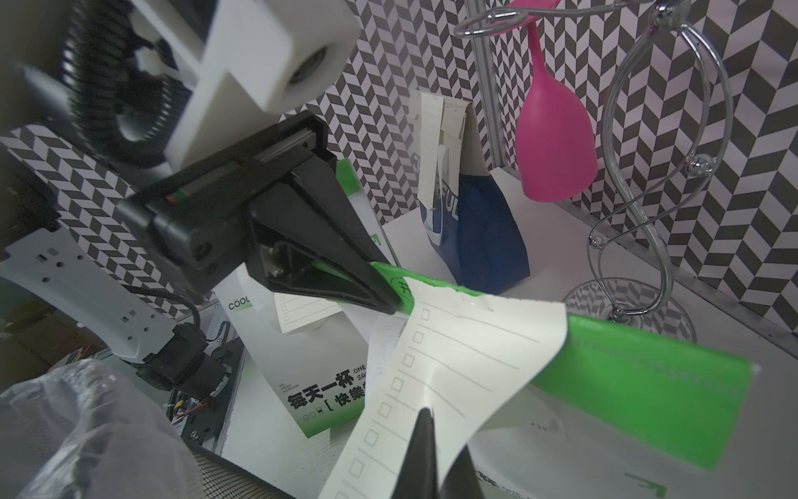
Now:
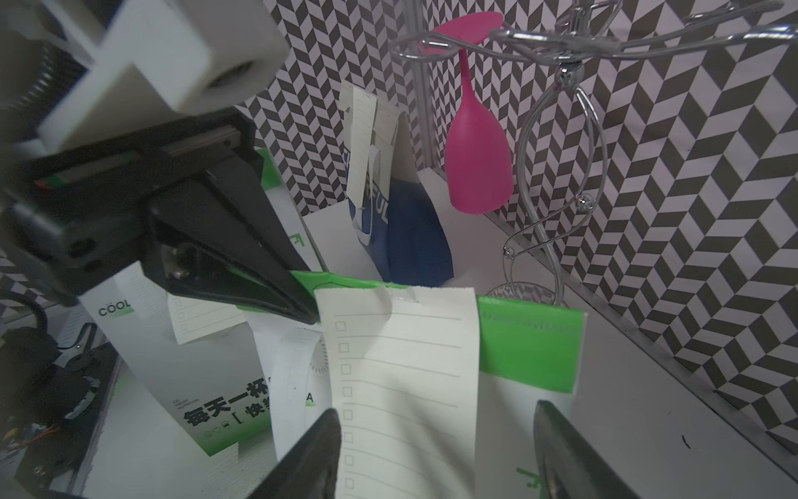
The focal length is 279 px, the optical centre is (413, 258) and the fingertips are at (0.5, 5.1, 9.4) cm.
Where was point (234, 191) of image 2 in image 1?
[315, 189]
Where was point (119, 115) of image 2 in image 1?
[220, 127]
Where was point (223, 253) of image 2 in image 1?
[311, 248]
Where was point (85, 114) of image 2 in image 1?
[195, 132]
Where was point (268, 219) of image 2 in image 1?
[347, 215]
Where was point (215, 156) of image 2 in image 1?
[298, 158]
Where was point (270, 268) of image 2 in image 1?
[352, 260]
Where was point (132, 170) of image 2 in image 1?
[234, 179]
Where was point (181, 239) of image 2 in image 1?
[276, 238]
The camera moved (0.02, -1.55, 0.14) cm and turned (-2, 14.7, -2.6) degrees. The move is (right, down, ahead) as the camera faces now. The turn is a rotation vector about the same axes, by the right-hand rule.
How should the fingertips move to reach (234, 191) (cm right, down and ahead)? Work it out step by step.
Match in image 1: (315, 189)
Lens distortion: small
Without the rotation = (315, 189) rotated by (2, -14.7, 2.6) degrees = (227, 161)
Shift in y = 161 − 191 = -30 px
Pixels from centre = 161 − 258 = -97 px
Depth = (focal length × move down − pixels from centre × move ahead) ÷ shift = (279 × (-1.55) − (-97) × 0.14) ÷ (-30) = (-432.45 − (-13.58)) ÷ (-30) = -418.87 ÷ (-30) = 14.0 cm
Right of the camera ≈ -9.1 cm
Down from the camera ≈ -3.1 cm
From the fingertips = (right, down, depth) − fingertips = (-9.1, -3.1, 14.0) − (0.5, 5.1, 9.4) = (-9.6, -8.2, 4.6) cm
Is that point where the fingertips would close? no
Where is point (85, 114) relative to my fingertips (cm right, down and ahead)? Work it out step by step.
Match in image 1: (195, 132)
Lens distortion: small
Without the rotation = (195, 132) rotated by (2, -14.7, 2.6) degrees = (49, 65)
Shift in y = 65 − 114 = -49 px
Pixels from centre = 65 − 258 = -193 px
Depth = (focal length × move down − pixels from centre × move ahead) ÷ shift = (279 × (-1.55) − (-193) × 0.14) ÷ (-49) = (-432.45 − (-27.02)) ÷ (-49) = -405.43 ÷ (-49) = 8.3 cm
Right of the camera ≈ -9.7 cm
Down from the camera ≈ -4.0 cm
From the fingertips = (right, down, depth) − fingertips = (-9.7, -4.0, 8.3) − (0.5, 5.1, 9.4) = (-10.2, -9.1, -1.1) cm
Is that point where the fingertips would close? no
